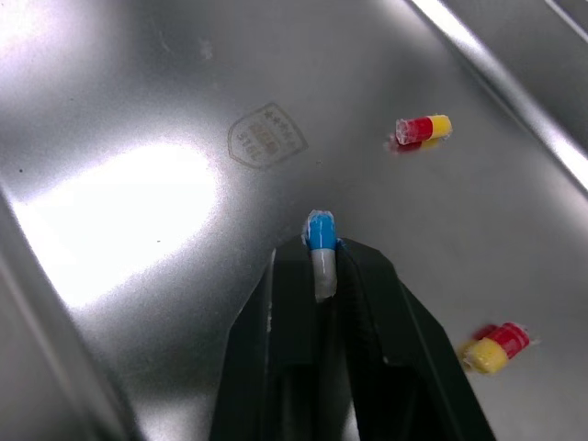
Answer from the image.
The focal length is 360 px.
Prompt: How far back from the spot at pixel 102,376 is the spot at pixel 97,71 along the optical axis?
Response: 0.025 m

Prompt: Camera-to-spot at pixel 398,116 range?
Response: 0.127 m

Prompt: I need to know which is nearer the camera, the spot at pixel 161,36 or the spot at pixel 216,327.
Response: the spot at pixel 216,327

Prompt: Which of these is closer to the viewer: the spot at pixel 526,246 or the spot at pixel 138,288?
Response: the spot at pixel 138,288

